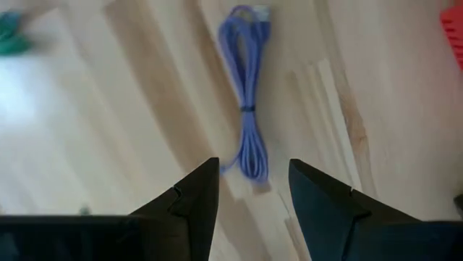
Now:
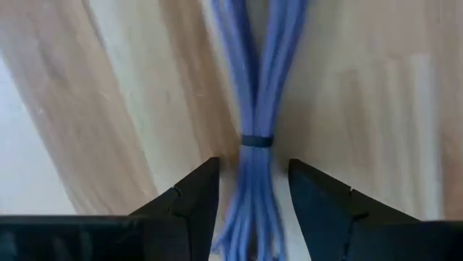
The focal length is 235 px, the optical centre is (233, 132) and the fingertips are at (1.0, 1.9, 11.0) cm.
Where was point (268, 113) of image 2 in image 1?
[250, 91]
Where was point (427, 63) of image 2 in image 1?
[328, 65]
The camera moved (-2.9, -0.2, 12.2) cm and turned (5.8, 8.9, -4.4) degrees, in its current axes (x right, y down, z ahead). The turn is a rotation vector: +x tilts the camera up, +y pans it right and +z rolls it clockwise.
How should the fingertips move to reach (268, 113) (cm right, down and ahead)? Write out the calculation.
Same point in image 1: (250, 91)
Lens distortion: small
With the camera's turn undone = (250, 91) rotated by (-5.8, -8.9, 4.4) degrees = (216, 115)
Shift in x = 216 - 268 = -52 px
Pixels from centre = 216 - 233 = -17 px
Depth = (focal length × move right - pixels from centre × move ahead) / shift = (235 × (-2.9) - (-17) × 12.2) / (-52) = (-681.5 - (-207.4)) / (-52) = -474.1 / (-52) = 9.1 cm
Right of the camera = (x - centre x) × depth / focal length = (268 - 233) × 9.1 / 235 = 1.4 cm
Down from the camera = (y - centre y) × depth / focal length = (113 - 132) × 9.1 / 235 = -0.7 cm
Offset = (right, down, depth) - fingertips = (1.4, -0.7, 9.1) - (1.0, 1.9, 11.0) = (0.4, -2.6, -1.9) cm
Between the fingers? no
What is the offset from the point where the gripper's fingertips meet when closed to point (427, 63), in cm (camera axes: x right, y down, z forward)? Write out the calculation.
Same point in image 1: (328, 65)
Lens distortion: small
With the camera's turn undone = (328, 65) rotated by (-5.8, -8.9, 4.4) degrees = (290, 98)
Shift in x = 290 - 427 = -137 px
Pixels from centre = 290 - 233 = 57 px
Depth = (focal length × move right - pixels from centre × move ahead) / shift = (235 × (-2.9) - 57 × 12.2) / (-137) = (-681.5 - 695.4) / (-137) = -1376.9 / (-137) = 10.1 cm
Right of the camera ≈ 8.5 cm
Down from the camera ≈ -3.0 cm
Offset = (right, down, depth) - fingertips = (8.5, -3.0, 10.1) - (1.0, 1.9, 11.0) = (7.5, -4.9, -0.9) cm
Between the fingers? no
